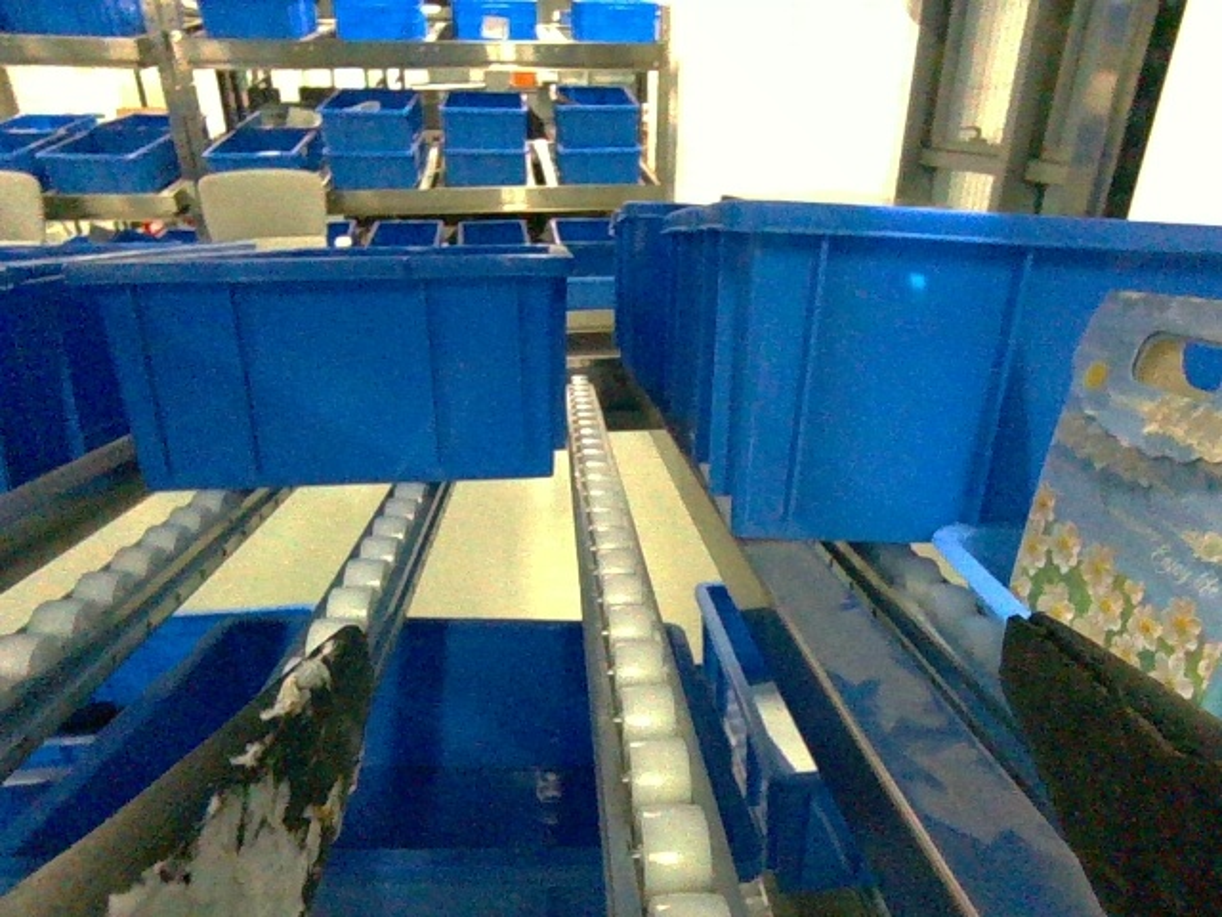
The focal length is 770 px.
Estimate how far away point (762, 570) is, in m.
0.386
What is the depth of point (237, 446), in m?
0.572
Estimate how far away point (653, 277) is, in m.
0.684
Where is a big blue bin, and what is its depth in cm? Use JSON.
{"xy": [468, 358], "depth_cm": 57.2}
